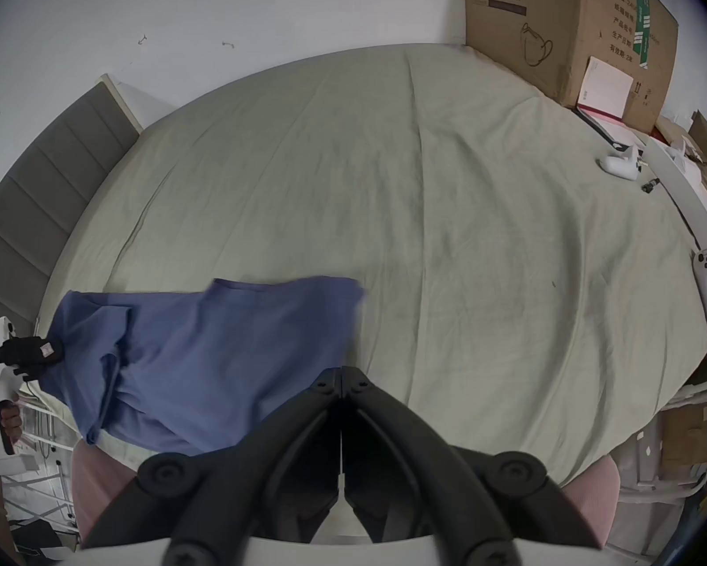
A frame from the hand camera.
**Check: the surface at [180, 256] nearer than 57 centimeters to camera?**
Yes

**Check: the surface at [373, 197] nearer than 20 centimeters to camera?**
No

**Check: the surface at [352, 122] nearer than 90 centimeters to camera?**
Yes

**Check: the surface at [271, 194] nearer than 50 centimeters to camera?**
Yes

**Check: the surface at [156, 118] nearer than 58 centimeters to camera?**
No

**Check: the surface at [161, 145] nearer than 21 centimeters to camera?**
No

